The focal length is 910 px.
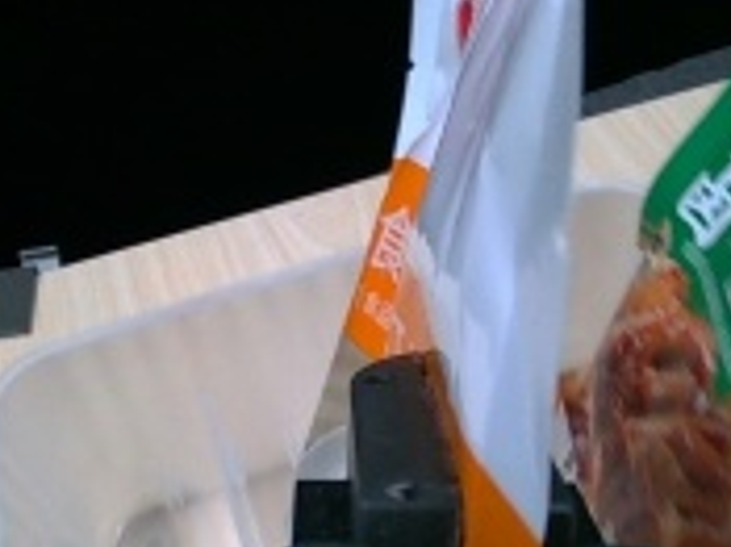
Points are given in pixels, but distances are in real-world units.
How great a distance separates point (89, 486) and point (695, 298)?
21.3 cm

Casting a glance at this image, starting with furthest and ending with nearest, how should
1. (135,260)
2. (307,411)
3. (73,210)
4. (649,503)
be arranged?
(73,210), (135,260), (307,411), (649,503)

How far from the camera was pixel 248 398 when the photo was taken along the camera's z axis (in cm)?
32.7

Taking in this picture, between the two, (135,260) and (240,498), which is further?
(135,260)

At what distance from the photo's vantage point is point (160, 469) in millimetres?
334

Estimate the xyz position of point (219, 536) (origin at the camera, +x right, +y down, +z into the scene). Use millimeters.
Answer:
(-55, 99, 334)

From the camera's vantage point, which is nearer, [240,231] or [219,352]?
[219,352]

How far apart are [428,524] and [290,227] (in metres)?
0.382

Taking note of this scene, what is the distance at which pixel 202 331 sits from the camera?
11.83 inches

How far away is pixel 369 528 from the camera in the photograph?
0.248ft

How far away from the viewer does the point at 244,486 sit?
347mm

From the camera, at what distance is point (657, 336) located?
283 millimetres

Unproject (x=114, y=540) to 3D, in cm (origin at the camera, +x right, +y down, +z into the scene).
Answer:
(-9.5, 10.1, 33.1)

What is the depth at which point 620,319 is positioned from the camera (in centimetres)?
30.8

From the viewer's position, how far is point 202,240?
1.481 ft

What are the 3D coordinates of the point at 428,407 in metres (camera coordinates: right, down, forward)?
(0.006, 0.014, 0.094)

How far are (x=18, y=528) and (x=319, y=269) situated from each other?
12.3 centimetres

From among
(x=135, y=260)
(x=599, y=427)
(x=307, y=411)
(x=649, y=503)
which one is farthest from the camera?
(x=135, y=260)

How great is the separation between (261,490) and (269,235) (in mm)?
146

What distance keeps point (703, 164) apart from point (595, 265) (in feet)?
0.215

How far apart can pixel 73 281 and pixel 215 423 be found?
0.487 ft

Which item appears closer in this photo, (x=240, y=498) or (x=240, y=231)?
(x=240, y=498)

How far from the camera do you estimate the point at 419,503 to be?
76mm
